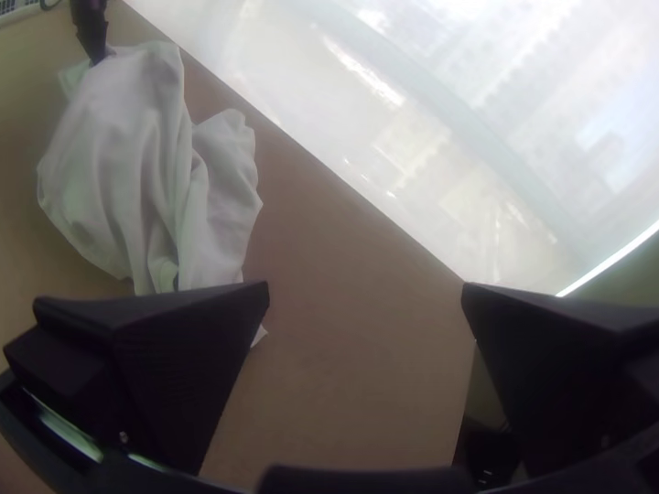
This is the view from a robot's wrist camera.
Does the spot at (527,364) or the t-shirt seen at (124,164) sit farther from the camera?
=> Of the spot at (527,364) and the t-shirt seen at (124,164), the more remote from the camera is the t-shirt seen at (124,164).
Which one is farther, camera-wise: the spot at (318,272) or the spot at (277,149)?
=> As for the spot at (318,272) and the spot at (277,149), the farther away is the spot at (277,149).
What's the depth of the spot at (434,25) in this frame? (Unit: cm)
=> From the lens, the spot at (434,25) is about 49.6 cm away.
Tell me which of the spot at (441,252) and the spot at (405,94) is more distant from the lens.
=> Of the two, the spot at (441,252) and the spot at (405,94), the farther is the spot at (441,252).
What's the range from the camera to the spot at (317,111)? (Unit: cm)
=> The picture puts the spot at (317,111) at a depth of 74.3 cm.
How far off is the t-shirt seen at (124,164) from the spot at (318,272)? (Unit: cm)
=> Measured point to point, the spot at (318,272) and the t-shirt seen at (124,164) are 28.8 cm apart.
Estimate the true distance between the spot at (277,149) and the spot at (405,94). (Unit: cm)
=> From the spot at (277,149) to the spot at (405,94) it is 32.5 cm.
